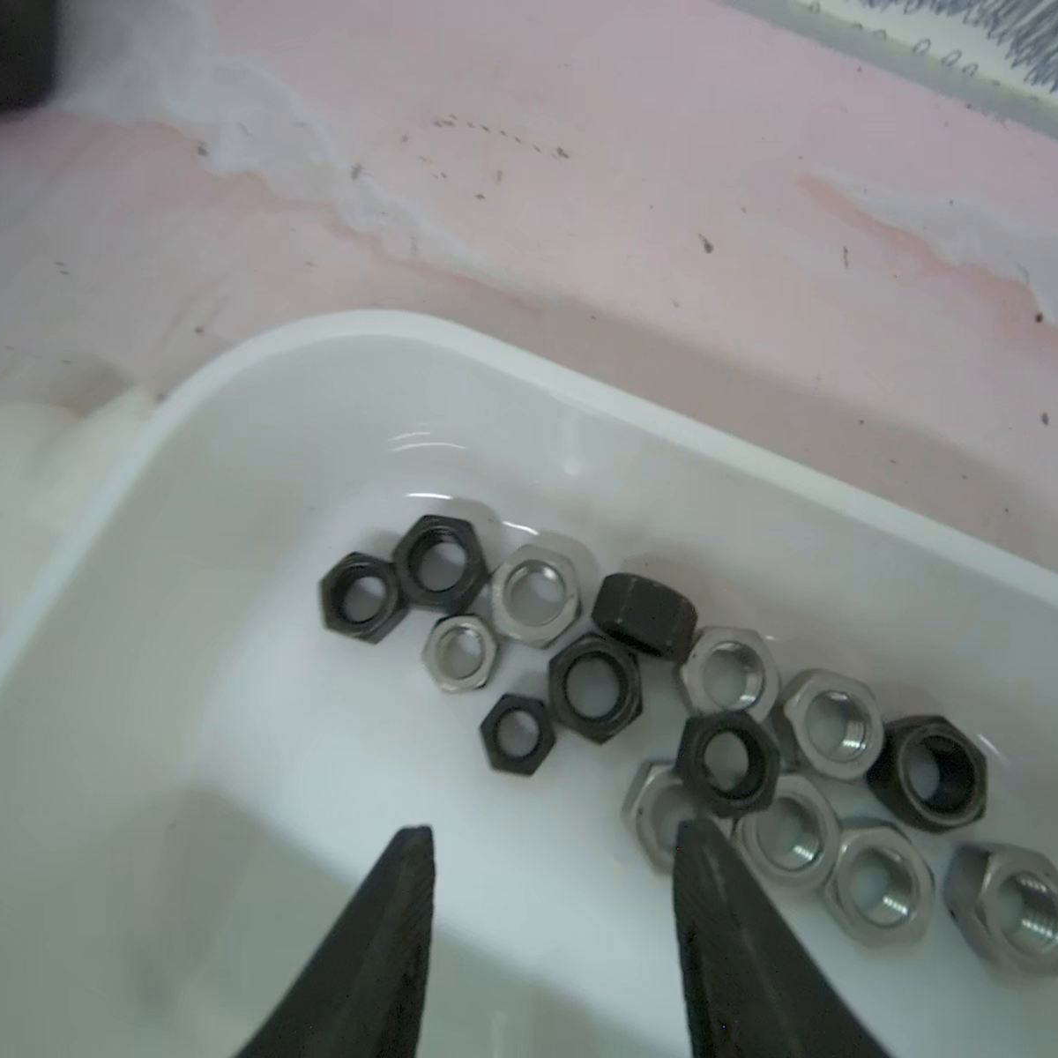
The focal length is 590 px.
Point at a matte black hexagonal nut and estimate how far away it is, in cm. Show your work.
Pixel: (360, 567)
Edges: (320, 583), (407, 610)
Span in the image = sqrt((407 - 320)^2 + (610 - 583)^2) = 91 px
Real span: about 2.4 cm
Depth = focal length * real span / span in the image = 590 * 2.4 / 91 = 15.6 cm
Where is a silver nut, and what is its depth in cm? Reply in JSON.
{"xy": [1012, 905], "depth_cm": 14.9}
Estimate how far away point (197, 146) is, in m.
0.22
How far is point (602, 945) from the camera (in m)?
0.15
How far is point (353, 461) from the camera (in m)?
0.17
